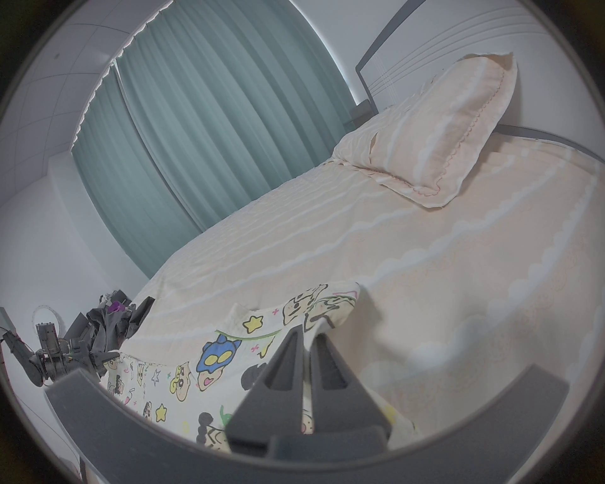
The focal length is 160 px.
Question: depth of point [190, 260]
No need to be exact. Tell me briefly.
Answer: Looks like 60 cm.

Question: Less than 60 cm between the lens and point [169, 168]?
Answer: No.

Question: What's the distance to point [440, 302] from the camera position? No need to be exact. Tell me briefly.
Answer: 9 cm.

Question: In the actual world, point [203, 105] is how far from point [440, 302]? No need to be exact. Tell me briefly.
Answer: Estimated: 169 cm.

Question: How much distance separates the camera from point [203, 105]? No need to be exact. Tell me briefly.
Answer: The camera is 94 cm from point [203, 105].

